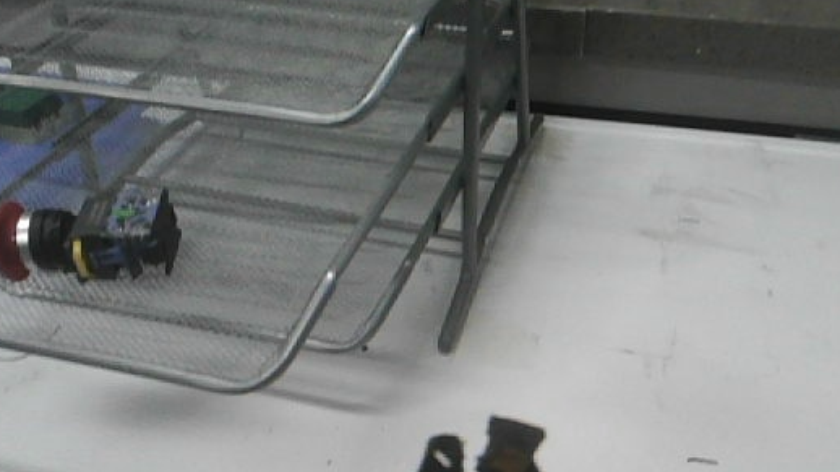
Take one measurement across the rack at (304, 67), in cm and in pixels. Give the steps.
Real size: about 34.1 cm
Edges: (38, 148), (529, 148)
Size in the image = 529 - 38 = 491 px
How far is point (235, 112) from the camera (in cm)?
38.0
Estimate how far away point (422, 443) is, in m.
0.42
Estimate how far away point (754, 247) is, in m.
0.55
